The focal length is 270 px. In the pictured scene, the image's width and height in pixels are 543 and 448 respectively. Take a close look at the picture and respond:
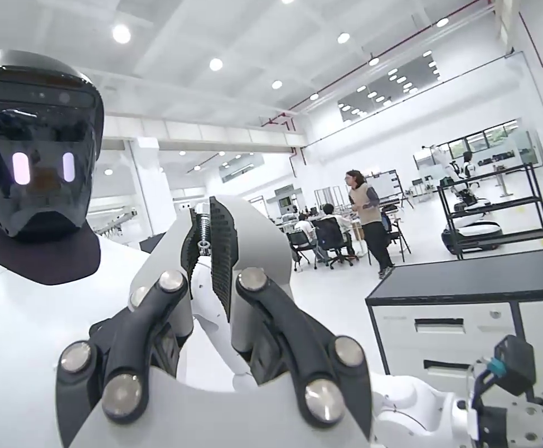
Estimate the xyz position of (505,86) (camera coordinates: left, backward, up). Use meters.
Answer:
(-4.427, -5.335, 2.599)

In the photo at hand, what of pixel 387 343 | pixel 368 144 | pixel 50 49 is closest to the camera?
pixel 387 343

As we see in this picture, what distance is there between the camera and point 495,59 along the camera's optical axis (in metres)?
5.34

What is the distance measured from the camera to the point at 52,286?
0.864 ft

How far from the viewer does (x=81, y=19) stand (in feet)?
9.53

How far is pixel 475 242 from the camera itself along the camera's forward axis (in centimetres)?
321.6

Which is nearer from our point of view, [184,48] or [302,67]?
[184,48]

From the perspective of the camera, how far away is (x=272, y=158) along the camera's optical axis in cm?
681.6

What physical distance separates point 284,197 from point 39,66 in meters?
6.41

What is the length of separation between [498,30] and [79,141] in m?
7.64

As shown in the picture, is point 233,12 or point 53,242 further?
point 233,12

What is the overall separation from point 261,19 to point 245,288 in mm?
5073

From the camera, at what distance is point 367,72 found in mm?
6332

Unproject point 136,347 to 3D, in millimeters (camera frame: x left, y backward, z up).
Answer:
(34, -63, -31)

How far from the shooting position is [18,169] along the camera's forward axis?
25.2 cm

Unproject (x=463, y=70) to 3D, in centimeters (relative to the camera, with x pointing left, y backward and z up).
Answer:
(-388.6, -569.2, 310.5)

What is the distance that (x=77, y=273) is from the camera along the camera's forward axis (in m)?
0.29

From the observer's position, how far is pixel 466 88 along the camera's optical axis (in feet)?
18.67

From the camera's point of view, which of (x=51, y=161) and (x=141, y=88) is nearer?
(x=51, y=161)

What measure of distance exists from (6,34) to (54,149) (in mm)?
4428

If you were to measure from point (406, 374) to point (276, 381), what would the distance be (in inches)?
39.17

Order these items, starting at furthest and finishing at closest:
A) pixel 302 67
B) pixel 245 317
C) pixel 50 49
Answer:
pixel 302 67 > pixel 50 49 > pixel 245 317

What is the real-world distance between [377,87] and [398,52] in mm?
812
